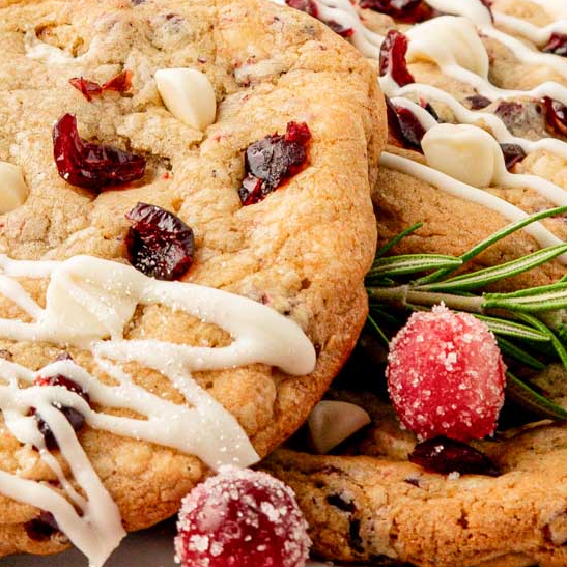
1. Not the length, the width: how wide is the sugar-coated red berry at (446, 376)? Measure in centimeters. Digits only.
1.5
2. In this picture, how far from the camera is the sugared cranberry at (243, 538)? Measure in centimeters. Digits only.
36.3
